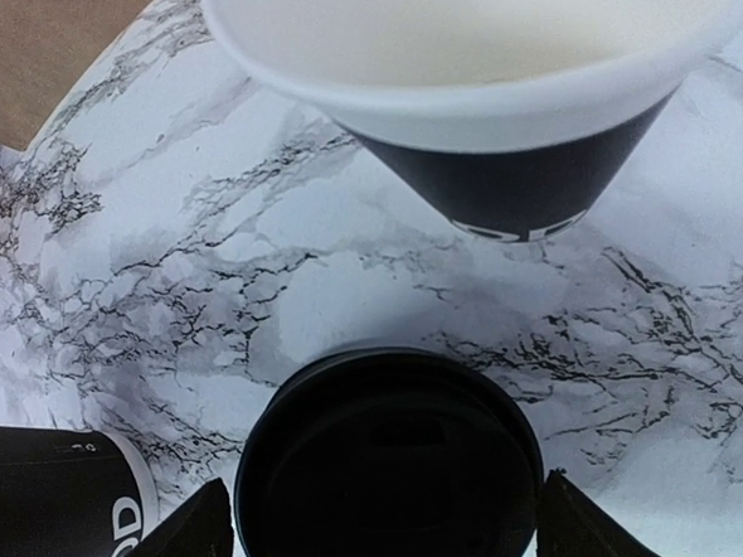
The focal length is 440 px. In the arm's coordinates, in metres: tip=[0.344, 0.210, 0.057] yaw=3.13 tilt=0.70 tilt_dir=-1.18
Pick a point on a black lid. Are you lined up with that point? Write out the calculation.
Black lid: pixel (392, 475)
Spot straight below the gripper: (385, 506)
Offset right in the image ~ 0.004 m
Offset up in the image ~ 0.010 m
Image right, in the arm's axes = (cos(yaw), sin(yaw)) = (cos(3.13), sin(3.13)) = (-1.000, 0.012)
Image up, in the arm's axes = (-sin(yaw), cos(yaw)) = (-0.012, -1.000)
Move = offset right * image right + offset up * image up = 0.004 * (-1.000, 0.012) + 0.010 * (-0.012, -1.000) = (-0.004, -0.010) m
Target = tip + move = (0.344, 0.210) + (-0.004, -0.010) = (0.340, 0.200) m
Length of the move = sqrt((-0.004)**2 + (-0.010)**2) = 0.011 m
Lined up (within 0.02 m)? 0.011 < 0.02, so yes
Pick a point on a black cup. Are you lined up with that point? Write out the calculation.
Black cup: pixel (72, 500)
Spot straight below the gripper: (385, 506)
Offset right in the image ~ -0.127 m
Offset up in the image ~ -0.023 m
Image right, in the arm's axes = (cos(yaw), sin(yaw)) = (cos(3.13), sin(3.13)) = (-1.000, 0.012)
Image up, in the arm's axes = (-sin(yaw), cos(yaw)) = (-0.012, -1.000)
Move = offset right * image right + offset up * image up = -0.127 * (-1.000, 0.012) + (-0.023) * (-0.012, -1.000) = (0.127, 0.021) m
Target = tip + move = (0.344, 0.210) + (0.127, 0.021) = (0.471, 0.231) m
Length of the move = sqrt(0.127**2 + 0.021**2) = 0.129 m
Lined up (within 0.02 m)? 0.129 >= 0.02, so no
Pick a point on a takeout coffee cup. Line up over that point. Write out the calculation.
Takeout coffee cup: pixel (506, 100)
Spot straight below the gripper: (385, 506)
Offset right in the image ~ 0.032 m
Offset up in the image ~ 0.057 m
Image right, in the arm's axes = (cos(yaw), sin(yaw)) = (cos(3.13), sin(3.13)) = (-1.000, 0.012)
Image up, in the arm's axes = (-sin(yaw), cos(yaw)) = (-0.012, -1.000)
Move = offset right * image right + offset up * image up = 0.032 * (-1.000, 0.012) + 0.057 * (-0.012, -1.000) = (-0.033, -0.057) m
Target = tip + move = (0.344, 0.210) + (-0.033, -0.057) = (0.311, 0.153) m
Length of the move = sqrt((-0.033)**2 + (-0.057)**2) = 0.066 m
Lined up before moving (within 0.02 m)? 0.066 >= 0.02, so no
